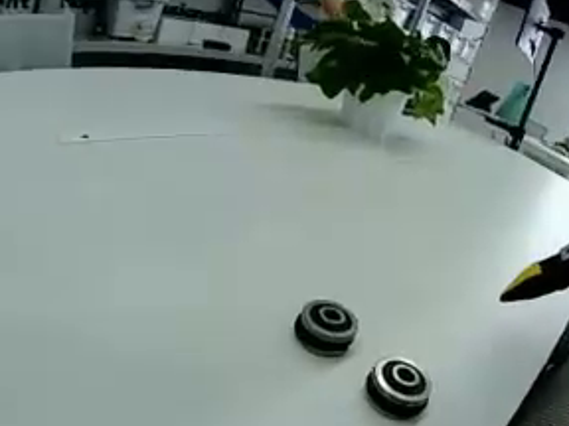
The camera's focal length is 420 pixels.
**Next: the point at (566, 202) or the point at (176, 377), which is closer to the camera?**
point at (176, 377)

**Assess if the point at (109, 38) is at a larger distance from the camera than the point at (147, 243). Answer yes or no.**
yes

**Report the depth value at the point at (483, 28). Give it in mm. No need to be exact. Just the number.**
4325

**camera distance: the point at (295, 196) less than the point at (87, 196)? Answer yes or no.**
no

